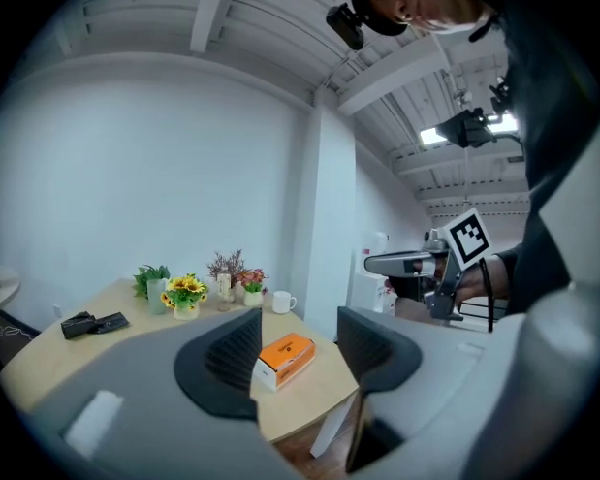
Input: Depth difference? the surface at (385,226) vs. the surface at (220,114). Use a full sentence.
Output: The depth gap between the surface at (220,114) and the farther surface at (385,226) is 146 centimetres.
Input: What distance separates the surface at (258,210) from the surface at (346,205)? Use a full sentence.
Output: Going straight from the surface at (258,210) to the surface at (346,205) covers 84 centimetres.
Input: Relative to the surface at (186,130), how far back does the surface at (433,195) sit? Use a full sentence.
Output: How much farther the surface at (433,195) is than the surface at (186,130) from the camera: 232 centimetres.
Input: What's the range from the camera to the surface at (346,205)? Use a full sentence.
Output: The z-distance from the camera to the surface at (346,205) is 138 centimetres.
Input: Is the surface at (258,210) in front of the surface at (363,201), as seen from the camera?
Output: yes
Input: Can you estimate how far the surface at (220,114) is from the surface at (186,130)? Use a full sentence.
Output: A straight line from the surface at (186,130) to the surface at (220,114) would be 32 centimetres long.
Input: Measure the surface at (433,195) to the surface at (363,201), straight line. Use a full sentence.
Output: Between the surface at (433,195) and the surface at (363,201), the distance is 305 centimetres.
